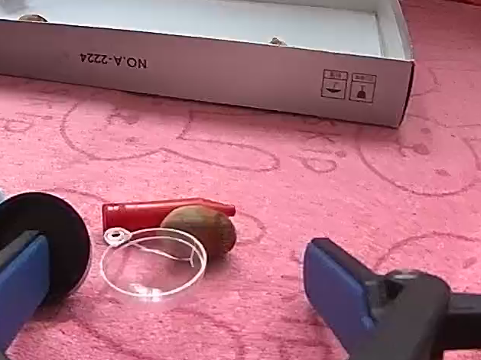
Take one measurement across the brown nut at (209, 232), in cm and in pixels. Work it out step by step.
Real span ≈ 2.3 cm
Endpoints: (176, 208), (232, 248)
Span in the image = √((232 − 176)² + (248 − 208)²) = 69 px
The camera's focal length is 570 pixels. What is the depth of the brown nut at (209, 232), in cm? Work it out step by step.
Distance from the camera = focal length × real span ÷ span in the image = 570 × 2.3 ÷ 69 = 19.0 cm
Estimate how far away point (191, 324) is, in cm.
15.8
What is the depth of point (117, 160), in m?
0.245
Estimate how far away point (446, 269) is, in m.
0.175
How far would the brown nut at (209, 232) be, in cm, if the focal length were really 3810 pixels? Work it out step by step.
Distance from the camera = focal length × real span ÷ span in the image = 3810 × 2.3 ÷ 69 = 127.0 cm
